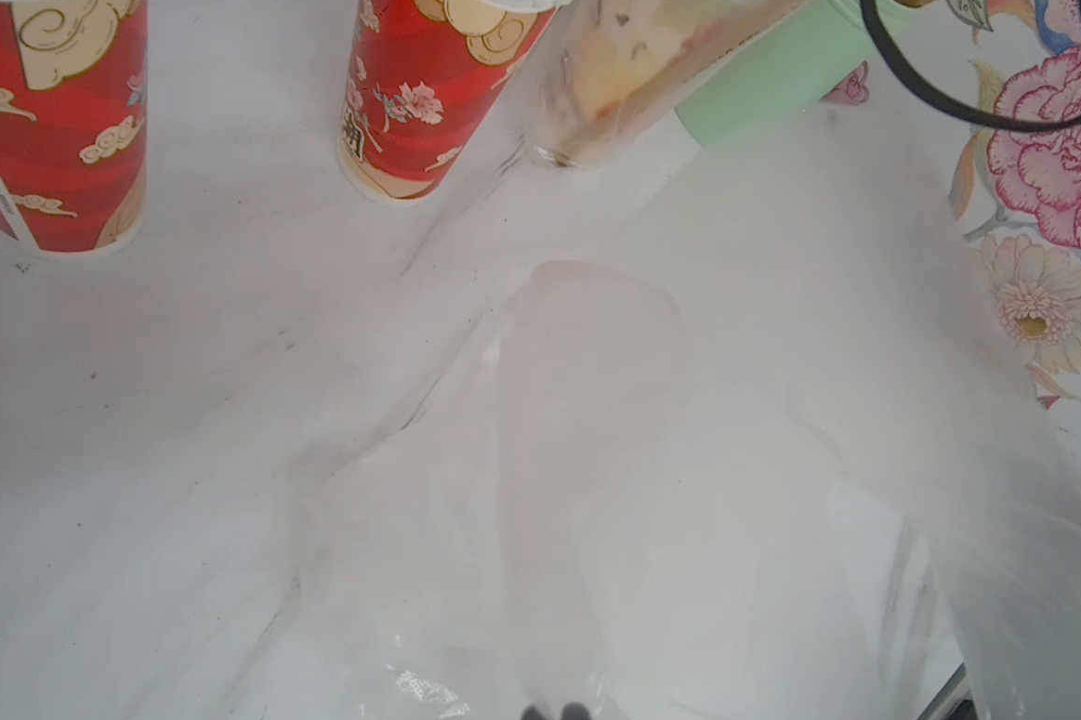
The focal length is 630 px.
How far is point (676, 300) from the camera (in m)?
0.44
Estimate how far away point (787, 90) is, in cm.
44.5
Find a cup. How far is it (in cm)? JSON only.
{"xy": [458, 6], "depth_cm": 22.4}
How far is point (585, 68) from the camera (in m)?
0.35
